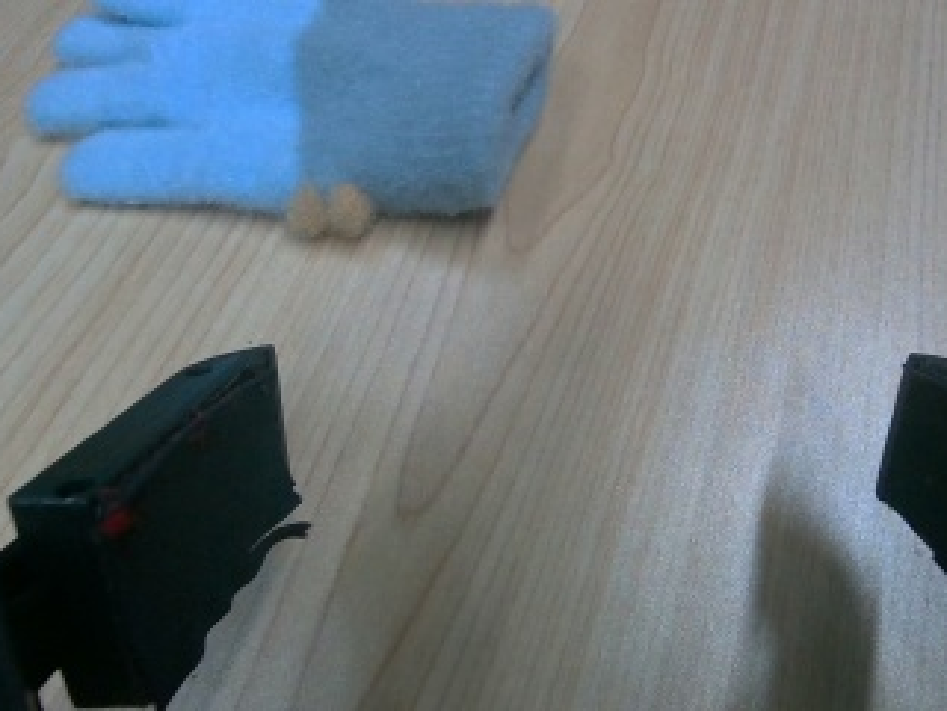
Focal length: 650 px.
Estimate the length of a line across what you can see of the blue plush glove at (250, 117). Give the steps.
Actual size: about 12.4 cm
Endpoints: (31, 117), (534, 117)
Apparent size = 534 - 31 = 503 px
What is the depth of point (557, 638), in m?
0.10
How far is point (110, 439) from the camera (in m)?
0.07
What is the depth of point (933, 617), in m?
0.10
